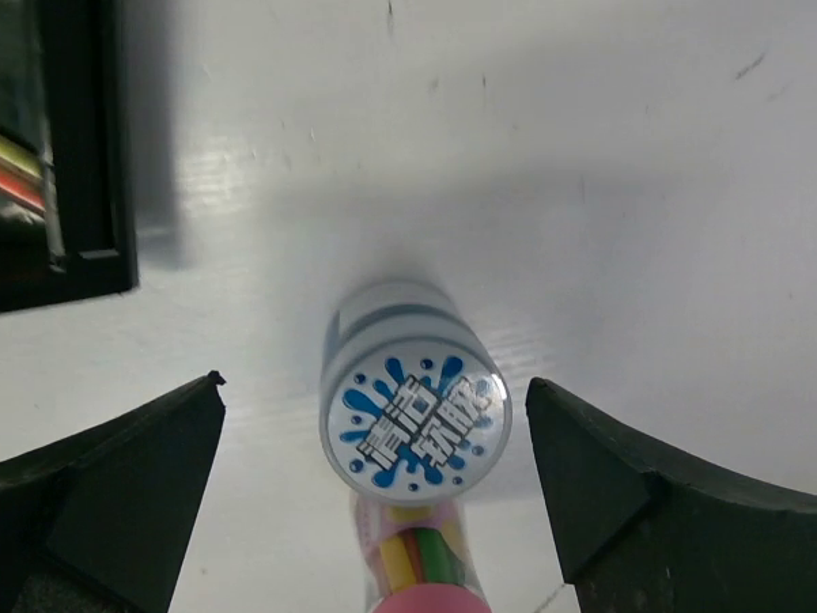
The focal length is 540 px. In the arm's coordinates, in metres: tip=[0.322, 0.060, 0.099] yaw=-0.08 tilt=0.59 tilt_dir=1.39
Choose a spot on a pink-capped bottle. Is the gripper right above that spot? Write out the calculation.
Pink-capped bottle: pixel (426, 598)
Going straight down, the gripper lands at: (371, 367)
Offset right in the image ≈ 0.015 m
Offset up in the image ≈ -0.062 m
Image right, in the arm's axes = (cos(yaw), sin(yaw)) = (cos(-0.08), sin(-0.08)) = (0.997, -0.080)
Image up, in the arm's axes = (-sin(yaw), cos(yaw)) = (0.080, 0.997)
Move = offset right × image right + offset up × image up = 0.015 × (0.997, -0.080) + (-0.062) × (0.080, 0.997) = (0.010, -0.063) m
Goal = tip + move = (0.322, 0.060) + (0.010, -0.063) = (0.332, -0.003) m
Length of the move = √(0.010² + (-0.063)²) = 0.064 m
Lined up (within 0.02 m)? 0.064 ≥ 0.02, so no
